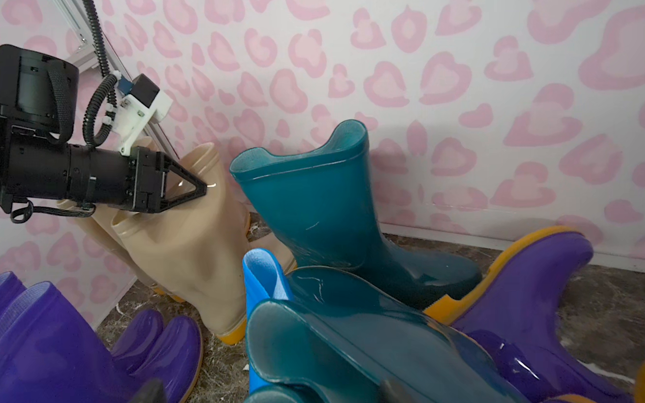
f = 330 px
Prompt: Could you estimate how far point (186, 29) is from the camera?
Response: Maybe 0.534 m.

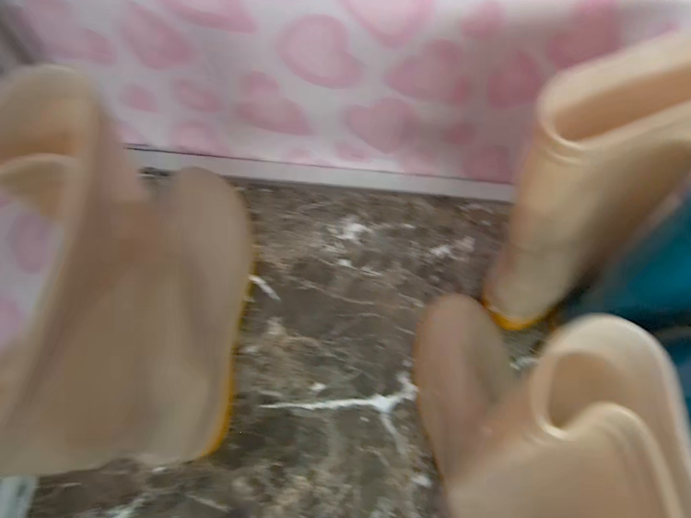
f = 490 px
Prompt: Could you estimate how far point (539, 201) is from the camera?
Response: Maybe 0.262 m.

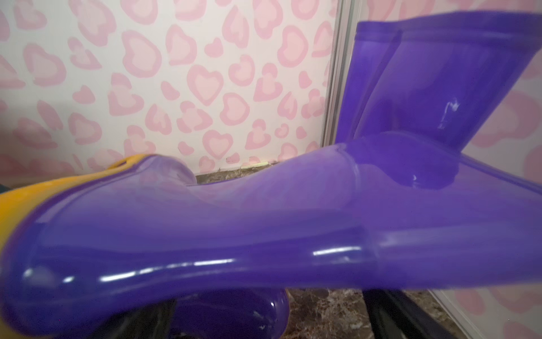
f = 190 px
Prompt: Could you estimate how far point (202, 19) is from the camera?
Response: Maybe 0.353 m.

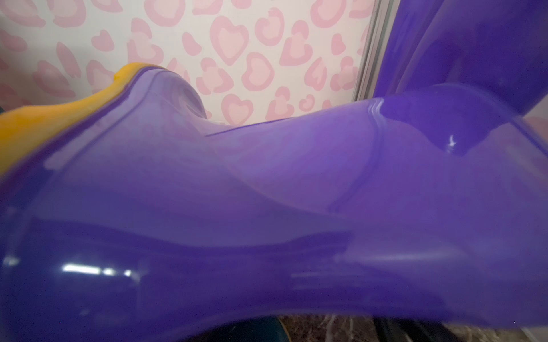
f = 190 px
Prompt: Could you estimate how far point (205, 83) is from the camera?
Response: Maybe 0.414 m.

